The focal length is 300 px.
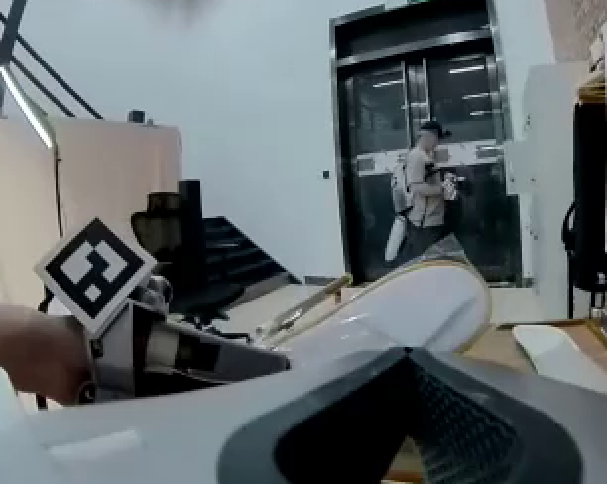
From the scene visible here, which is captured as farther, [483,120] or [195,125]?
[195,125]

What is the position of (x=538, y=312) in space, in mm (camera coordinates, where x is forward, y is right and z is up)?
(1796, 1711, -608)

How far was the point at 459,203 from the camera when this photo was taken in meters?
2.762

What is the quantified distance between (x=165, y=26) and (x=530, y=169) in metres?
5.785

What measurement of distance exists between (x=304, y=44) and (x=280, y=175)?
1.665m

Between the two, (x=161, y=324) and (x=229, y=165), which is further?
(x=229, y=165)

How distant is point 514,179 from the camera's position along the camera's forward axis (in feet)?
5.681

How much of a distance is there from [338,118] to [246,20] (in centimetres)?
220.2

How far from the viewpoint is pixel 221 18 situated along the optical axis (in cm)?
408.4

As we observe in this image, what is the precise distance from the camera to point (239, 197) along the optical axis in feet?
14.087

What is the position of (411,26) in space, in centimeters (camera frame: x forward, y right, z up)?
(270.0, 104.8, 241.6)

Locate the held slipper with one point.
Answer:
[405, 294]

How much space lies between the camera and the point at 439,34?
2.542 meters

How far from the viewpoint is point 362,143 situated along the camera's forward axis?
3315 mm

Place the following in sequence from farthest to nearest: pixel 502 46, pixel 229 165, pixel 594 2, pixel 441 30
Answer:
1. pixel 229 165
2. pixel 441 30
3. pixel 502 46
4. pixel 594 2

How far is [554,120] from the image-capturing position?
1337 millimetres

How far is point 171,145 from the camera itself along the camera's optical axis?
112.37 inches

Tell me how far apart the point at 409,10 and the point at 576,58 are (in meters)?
1.992
